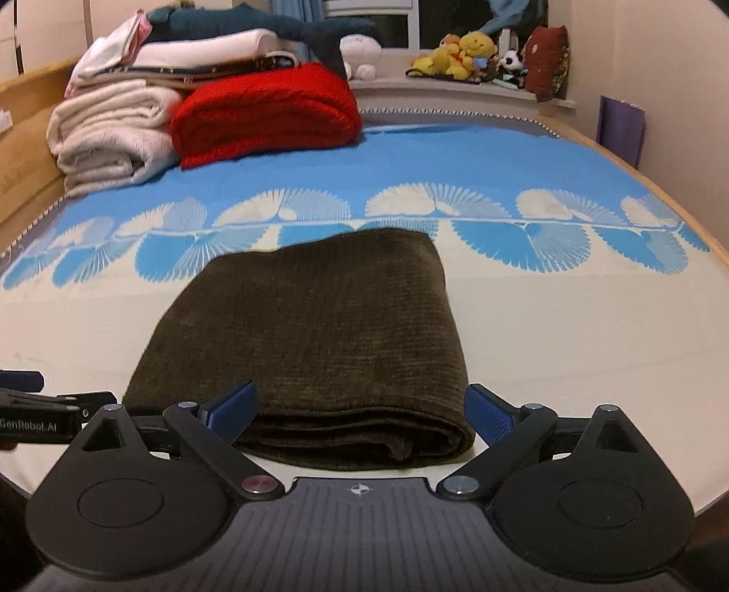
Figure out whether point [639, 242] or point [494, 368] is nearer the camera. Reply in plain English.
In this photo, of point [494, 368] and point [639, 242], the one closer to the camera is point [494, 368].
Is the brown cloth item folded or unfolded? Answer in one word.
Folded
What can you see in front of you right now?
A folded brown cloth item lies on a bed with a blue and white patterned cover, with piled blankets and stuffed toys behind it and my two gripper fingers in the foreground.
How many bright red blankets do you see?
There is one bright red blanket.
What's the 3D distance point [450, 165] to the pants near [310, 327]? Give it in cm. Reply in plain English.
The direct distance between point [450, 165] and the pants near [310, 327] works out to 67.1cm.
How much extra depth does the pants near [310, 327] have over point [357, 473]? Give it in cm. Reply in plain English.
Behind point [357, 473], at a greater camera distance, sits the pants near [310, 327], by 7.2cm.
